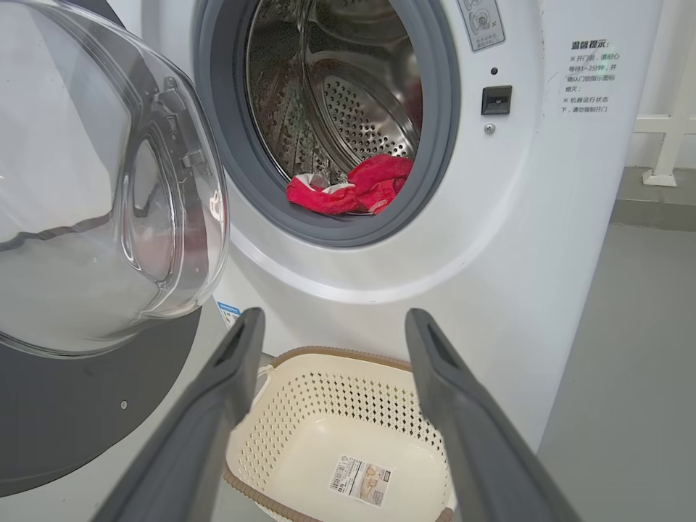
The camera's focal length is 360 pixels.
Please determine whether the spot at <342, 25> is closer to the camera than the clothes. Answer yes or no. No
Depth to the spot at <291, 197>, please. Round it. About 21 inches
How much distance separates the camera from the spot at <21, 349>? Round it. About 9 inches
Can you see the basket? Answer yes or no. Yes
